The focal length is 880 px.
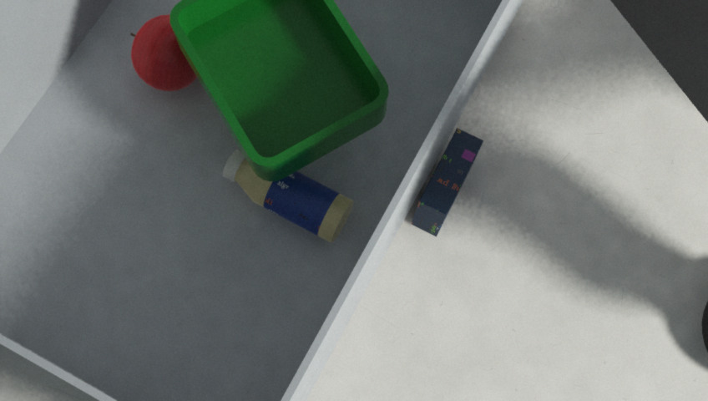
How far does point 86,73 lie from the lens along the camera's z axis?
0.93 meters

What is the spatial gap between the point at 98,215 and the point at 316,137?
0.25 metres

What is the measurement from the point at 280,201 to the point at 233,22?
0.18 metres

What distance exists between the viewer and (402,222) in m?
0.89

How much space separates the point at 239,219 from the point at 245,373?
15.4cm

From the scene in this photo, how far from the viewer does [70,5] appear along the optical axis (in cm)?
88.7

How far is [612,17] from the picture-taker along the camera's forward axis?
0.98 meters

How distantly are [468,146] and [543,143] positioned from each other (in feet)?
0.41

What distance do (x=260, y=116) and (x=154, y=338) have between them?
0.23 metres

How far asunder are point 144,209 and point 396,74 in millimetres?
301

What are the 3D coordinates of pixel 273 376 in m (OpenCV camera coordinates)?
(-0.076, 0.167, 0.837)

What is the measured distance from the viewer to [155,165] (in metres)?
0.90

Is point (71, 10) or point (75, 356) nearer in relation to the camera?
point (75, 356)

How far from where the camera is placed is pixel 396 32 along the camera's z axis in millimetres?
964

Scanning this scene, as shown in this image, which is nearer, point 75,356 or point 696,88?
point 75,356

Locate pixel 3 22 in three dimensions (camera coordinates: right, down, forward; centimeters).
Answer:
(-31.6, -16.1, 79.6)

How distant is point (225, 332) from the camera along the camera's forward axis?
0.85 meters

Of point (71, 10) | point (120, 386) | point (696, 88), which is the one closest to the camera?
point (120, 386)

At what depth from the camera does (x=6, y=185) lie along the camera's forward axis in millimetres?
888

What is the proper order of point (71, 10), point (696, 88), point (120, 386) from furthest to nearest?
point (696, 88), point (71, 10), point (120, 386)

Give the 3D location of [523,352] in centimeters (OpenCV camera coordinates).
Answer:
(16.4, 14.8, 85.7)

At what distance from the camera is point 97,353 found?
837mm

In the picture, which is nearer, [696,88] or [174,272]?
[174,272]
